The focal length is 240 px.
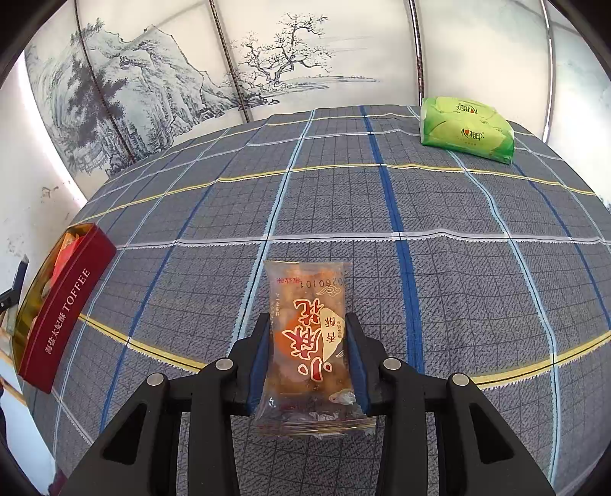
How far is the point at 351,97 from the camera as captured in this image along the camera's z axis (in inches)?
19.82

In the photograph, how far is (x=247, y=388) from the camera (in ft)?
0.223

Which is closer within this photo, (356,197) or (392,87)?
(356,197)

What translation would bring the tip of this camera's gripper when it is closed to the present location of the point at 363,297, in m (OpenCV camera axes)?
(0.034, -0.013, 0.011)

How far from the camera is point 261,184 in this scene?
0.254 meters

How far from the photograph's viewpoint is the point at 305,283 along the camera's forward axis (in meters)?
0.124

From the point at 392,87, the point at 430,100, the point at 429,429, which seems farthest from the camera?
the point at 392,87

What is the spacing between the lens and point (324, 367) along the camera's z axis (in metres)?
0.097

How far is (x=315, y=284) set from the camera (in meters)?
0.123

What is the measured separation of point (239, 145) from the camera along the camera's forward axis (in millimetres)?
371

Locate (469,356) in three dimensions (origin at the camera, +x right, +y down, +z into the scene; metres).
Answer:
(0.091, 0.054, 0.100)

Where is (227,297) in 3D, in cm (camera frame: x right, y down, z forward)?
(-5.7, 2.8, 16.0)

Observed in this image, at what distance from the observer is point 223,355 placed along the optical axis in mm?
131

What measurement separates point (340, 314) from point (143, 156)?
3.049 feet

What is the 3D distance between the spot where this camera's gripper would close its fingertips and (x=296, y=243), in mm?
71

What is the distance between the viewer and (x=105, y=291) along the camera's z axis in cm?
19.4

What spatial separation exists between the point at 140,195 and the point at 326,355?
1.427ft

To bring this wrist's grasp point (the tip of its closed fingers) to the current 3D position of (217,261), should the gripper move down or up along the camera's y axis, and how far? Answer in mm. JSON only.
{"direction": "up", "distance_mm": 34}

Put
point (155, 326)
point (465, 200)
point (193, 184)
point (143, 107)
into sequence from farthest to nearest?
point (143, 107), point (193, 184), point (465, 200), point (155, 326)

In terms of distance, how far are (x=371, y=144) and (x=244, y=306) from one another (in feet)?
0.838

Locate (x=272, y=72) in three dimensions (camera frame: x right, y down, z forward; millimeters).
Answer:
(-90, -496, 478)

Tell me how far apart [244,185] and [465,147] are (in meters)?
0.283

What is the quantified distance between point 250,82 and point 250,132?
251 millimetres

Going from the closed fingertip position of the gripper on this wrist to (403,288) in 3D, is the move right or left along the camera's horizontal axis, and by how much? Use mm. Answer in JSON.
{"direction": "right", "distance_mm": 60}

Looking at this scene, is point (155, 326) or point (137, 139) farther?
point (137, 139)

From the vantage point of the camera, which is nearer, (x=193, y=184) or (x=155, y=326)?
(x=155, y=326)

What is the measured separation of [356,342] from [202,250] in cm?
16.2
